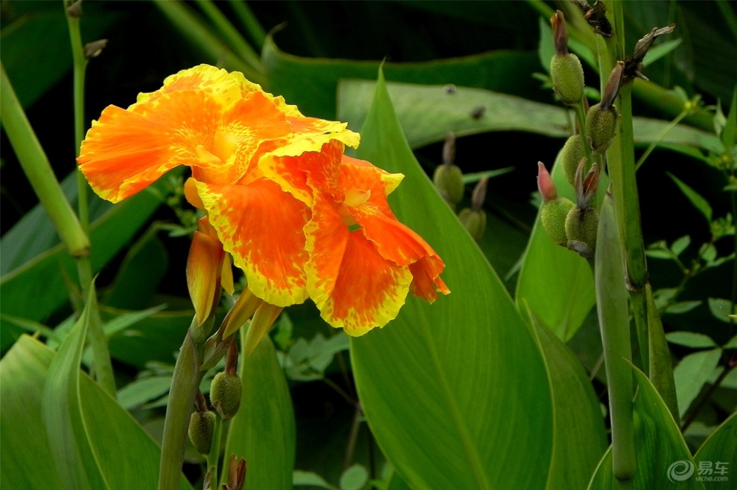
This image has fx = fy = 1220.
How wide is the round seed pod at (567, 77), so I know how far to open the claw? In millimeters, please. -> About 12 millimeters
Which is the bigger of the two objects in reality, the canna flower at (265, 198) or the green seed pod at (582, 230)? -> The canna flower
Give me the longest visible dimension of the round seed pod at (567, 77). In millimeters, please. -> About 20 millimeters
